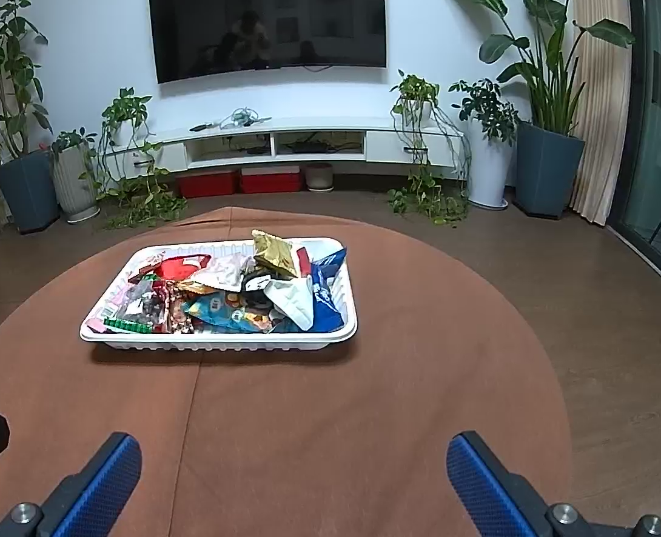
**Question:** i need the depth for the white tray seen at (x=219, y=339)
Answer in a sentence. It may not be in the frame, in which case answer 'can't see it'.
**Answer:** The white tray seen at (x=219, y=339) sits about 32.2 cm away.

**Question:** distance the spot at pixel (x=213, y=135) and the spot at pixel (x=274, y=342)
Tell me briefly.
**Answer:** Close to 194.6 cm.

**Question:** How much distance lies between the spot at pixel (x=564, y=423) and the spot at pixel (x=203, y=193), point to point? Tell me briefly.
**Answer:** Looks like 225.8 cm.

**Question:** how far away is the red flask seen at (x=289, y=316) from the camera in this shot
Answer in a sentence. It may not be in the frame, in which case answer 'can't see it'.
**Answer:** can't see it

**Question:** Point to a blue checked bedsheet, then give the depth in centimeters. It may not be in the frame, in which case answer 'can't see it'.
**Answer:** can't see it

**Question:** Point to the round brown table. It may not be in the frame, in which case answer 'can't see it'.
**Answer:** (x=292, y=423)

